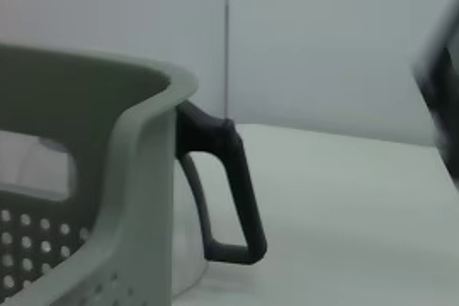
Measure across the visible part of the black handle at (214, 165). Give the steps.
Real span ≈ 10.4 cm
Opposite edges: (198, 107), (241, 264)
Span in pixels = sqrt((241 - 198)^2 + (264 - 107)^2) = 163 px
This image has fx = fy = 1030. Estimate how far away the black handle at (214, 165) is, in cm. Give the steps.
Depth = focal length * real span / span in pixels = 1030 * 10.4 / 163 = 65.7 cm
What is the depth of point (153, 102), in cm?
33.6
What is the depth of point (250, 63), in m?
1.000
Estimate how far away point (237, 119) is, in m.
1.025
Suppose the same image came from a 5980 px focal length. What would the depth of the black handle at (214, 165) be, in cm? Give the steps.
Depth = focal length * real span / span in pixels = 5980 * 10.4 / 163 = 381.5 cm
